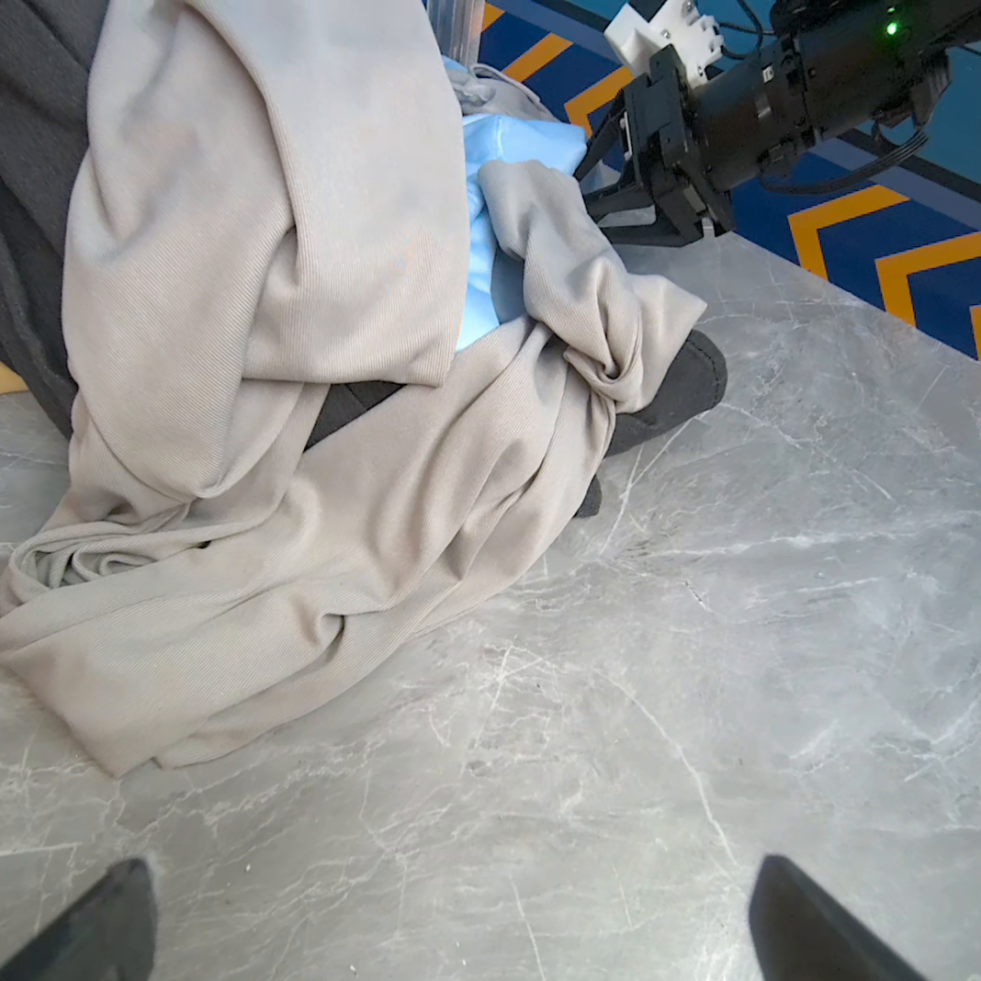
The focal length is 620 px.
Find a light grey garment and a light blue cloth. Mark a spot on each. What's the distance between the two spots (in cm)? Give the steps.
Light grey garment: at (235, 564), depth ≈ 28.4 cm
Light blue cloth: at (511, 140), depth ≈ 38.4 cm
Difference across the image ≈ 27.8 cm
Depth difference = 38.4 - 28.4 = 10.0 cm
Distance = √(difference across the image² + depth difference²) = √(27.8² + 10.0²) = 29.5 cm
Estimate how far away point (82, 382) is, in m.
0.241
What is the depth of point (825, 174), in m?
0.524
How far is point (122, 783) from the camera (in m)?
0.248
